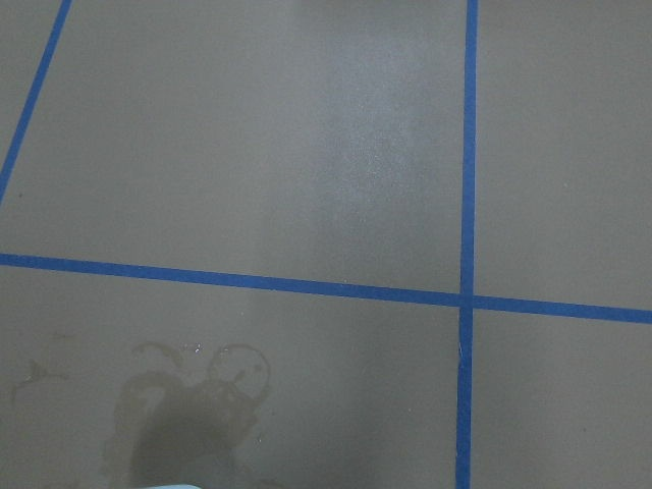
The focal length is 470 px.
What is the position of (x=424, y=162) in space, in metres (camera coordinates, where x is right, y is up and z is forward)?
(0.082, 0.067, 0.392)

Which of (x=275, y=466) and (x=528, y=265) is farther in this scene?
(x=528, y=265)

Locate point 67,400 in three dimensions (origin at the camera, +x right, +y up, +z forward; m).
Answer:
(-0.191, -0.117, 0.347)

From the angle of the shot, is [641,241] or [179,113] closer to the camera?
[641,241]

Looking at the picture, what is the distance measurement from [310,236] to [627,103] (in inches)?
11.60

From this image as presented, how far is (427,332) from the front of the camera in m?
0.350

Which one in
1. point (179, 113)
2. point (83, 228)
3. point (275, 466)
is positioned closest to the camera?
point (275, 466)

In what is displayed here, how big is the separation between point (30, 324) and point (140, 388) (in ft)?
0.344

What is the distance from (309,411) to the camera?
33.7 centimetres

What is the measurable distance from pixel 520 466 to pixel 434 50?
0.345m

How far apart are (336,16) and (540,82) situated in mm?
194

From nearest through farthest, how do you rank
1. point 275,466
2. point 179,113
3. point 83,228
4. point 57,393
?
1. point 275,466
2. point 57,393
3. point 83,228
4. point 179,113

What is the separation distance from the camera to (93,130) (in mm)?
416

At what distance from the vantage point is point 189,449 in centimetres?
33.2

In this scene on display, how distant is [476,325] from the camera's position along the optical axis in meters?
0.350

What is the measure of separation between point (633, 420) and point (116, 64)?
51.3 centimetres

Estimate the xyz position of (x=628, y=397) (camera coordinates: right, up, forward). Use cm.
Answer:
(21.3, -11.0, 33.0)

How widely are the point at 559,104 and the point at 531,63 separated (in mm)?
46

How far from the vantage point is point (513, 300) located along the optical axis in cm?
35.4

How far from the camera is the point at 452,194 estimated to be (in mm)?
382

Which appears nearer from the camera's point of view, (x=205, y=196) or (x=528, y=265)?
(x=528, y=265)

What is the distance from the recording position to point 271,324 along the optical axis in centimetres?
35.7

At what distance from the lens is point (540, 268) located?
0.361 m
